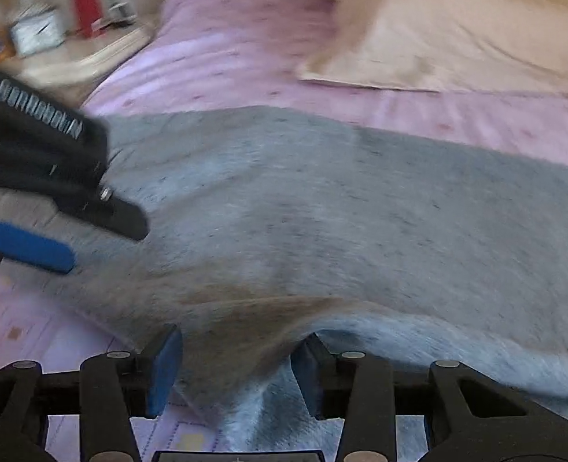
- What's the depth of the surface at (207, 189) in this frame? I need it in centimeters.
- Around 24.6 cm.
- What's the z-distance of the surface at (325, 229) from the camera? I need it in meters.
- Around 0.213 m.
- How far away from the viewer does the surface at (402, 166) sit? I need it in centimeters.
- Around 25.9 cm.
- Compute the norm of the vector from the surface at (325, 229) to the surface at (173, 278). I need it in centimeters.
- Around 7.8 cm.
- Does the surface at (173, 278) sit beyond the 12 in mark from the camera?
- Nope.
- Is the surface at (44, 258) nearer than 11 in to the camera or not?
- Yep.
